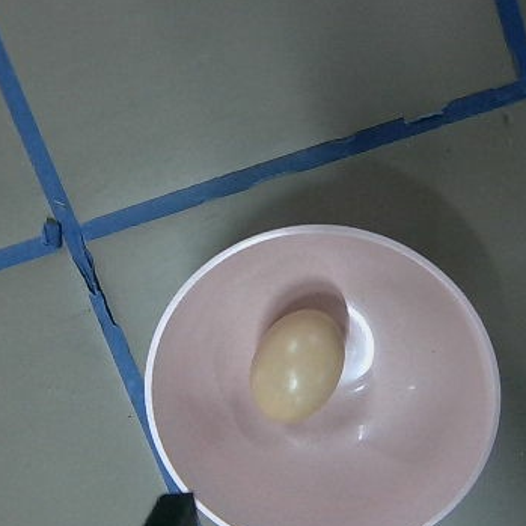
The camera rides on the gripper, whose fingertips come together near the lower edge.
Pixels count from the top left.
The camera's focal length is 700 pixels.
the pink bowl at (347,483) ahead of fingertips along the gripper's pointing direction (cm): 17.2
the pink bowl L-R distance from jaws (cm): 1.5 to the left
lateral move to align with the egg (cm): 3.7 to the left
